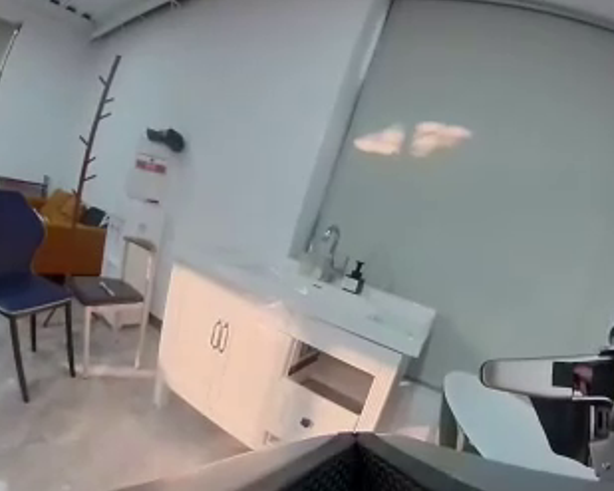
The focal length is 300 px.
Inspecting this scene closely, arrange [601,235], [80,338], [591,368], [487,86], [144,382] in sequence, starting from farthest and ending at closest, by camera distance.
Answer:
[80,338], [144,382], [487,86], [601,235], [591,368]

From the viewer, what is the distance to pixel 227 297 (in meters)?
1.099

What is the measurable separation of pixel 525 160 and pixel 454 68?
0.634m

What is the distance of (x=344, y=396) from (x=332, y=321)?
0.439 meters

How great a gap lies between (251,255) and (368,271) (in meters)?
0.628

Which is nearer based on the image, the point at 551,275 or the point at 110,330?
the point at 551,275

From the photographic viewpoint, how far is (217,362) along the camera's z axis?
110.7 cm

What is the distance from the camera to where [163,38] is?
2.623m

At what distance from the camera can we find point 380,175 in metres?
1.524

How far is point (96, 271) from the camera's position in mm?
2154

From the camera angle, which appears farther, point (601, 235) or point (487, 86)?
point (487, 86)

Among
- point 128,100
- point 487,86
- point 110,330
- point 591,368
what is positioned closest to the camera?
point 591,368

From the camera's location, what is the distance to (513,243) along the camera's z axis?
1.162m

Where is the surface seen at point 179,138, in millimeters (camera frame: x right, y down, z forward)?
(-920, -780, 2095)

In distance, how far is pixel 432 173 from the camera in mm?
1390

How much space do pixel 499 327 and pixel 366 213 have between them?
0.860 meters

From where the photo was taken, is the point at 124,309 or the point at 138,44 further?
the point at 138,44

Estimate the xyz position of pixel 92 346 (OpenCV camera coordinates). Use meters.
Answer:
(-1.342, 0.586, 1.618)

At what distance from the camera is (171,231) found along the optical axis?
82.68 inches

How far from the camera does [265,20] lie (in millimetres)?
1912

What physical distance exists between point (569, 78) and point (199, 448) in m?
2.464

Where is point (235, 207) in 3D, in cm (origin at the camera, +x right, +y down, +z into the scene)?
(-42.7, -22.8, 180.0)

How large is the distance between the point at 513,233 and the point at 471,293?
0.337 meters
